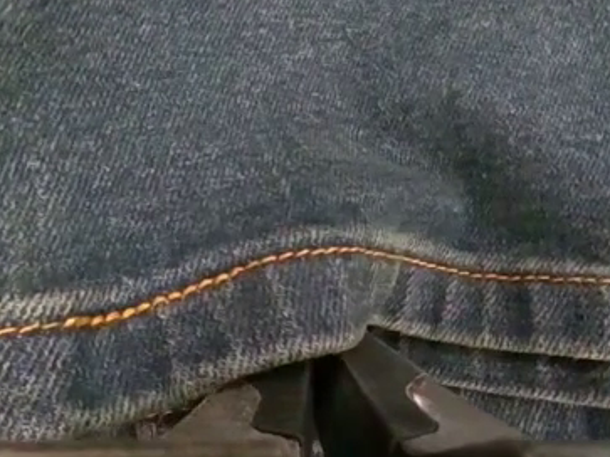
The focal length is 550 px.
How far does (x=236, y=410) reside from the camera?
0.209 feet

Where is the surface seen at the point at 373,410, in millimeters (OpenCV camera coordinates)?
(8, 22, 65)

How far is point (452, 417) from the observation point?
0.064 metres

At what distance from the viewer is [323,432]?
3.52 inches

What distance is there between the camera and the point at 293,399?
68 mm

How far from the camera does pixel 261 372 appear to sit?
75 mm

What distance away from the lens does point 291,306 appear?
0.328ft

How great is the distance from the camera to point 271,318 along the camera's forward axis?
98 millimetres

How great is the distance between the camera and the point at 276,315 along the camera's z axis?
0.099m

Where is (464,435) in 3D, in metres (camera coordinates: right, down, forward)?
(0.017, 0.022, 0.060)
